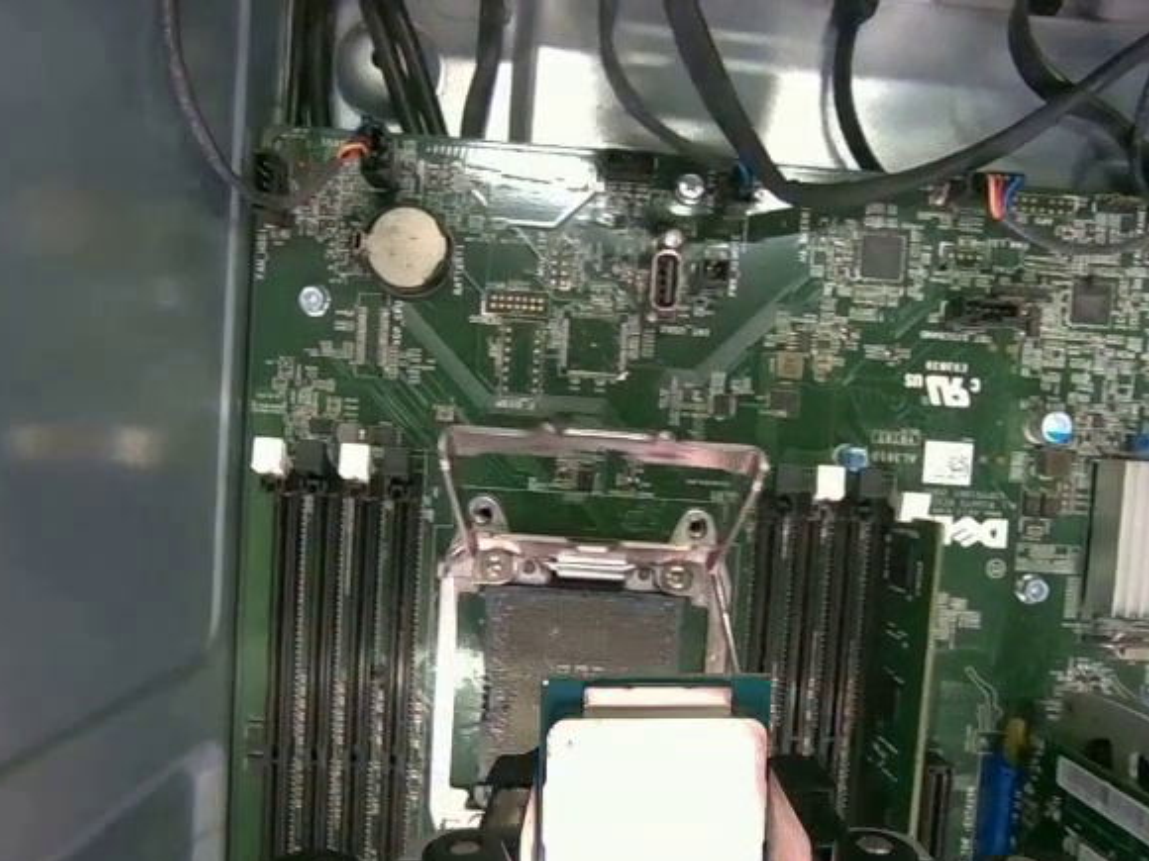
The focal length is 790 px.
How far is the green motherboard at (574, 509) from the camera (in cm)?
21.1
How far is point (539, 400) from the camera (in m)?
0.206
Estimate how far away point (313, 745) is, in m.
0.207
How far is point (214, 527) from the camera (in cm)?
19.7
